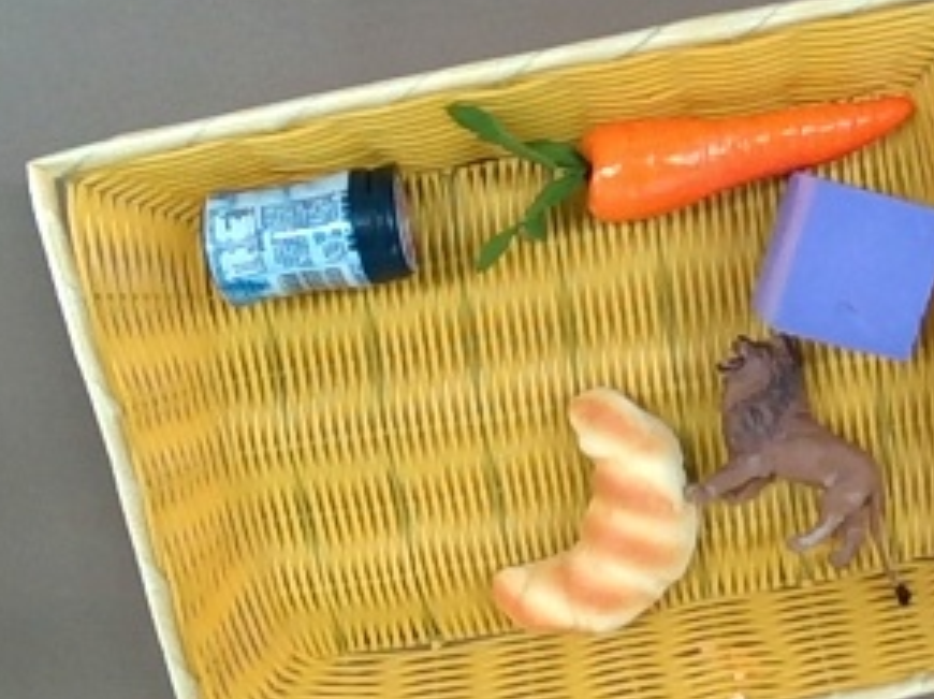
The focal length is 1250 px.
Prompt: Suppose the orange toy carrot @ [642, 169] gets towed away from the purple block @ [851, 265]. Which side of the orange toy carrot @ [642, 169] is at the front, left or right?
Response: left

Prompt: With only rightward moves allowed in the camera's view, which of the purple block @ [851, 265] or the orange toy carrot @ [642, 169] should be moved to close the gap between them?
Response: the orange toy carrot

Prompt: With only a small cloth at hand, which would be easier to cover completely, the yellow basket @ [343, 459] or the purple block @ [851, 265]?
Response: the purple block

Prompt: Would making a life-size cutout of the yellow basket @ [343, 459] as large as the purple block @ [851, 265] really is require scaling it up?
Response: no

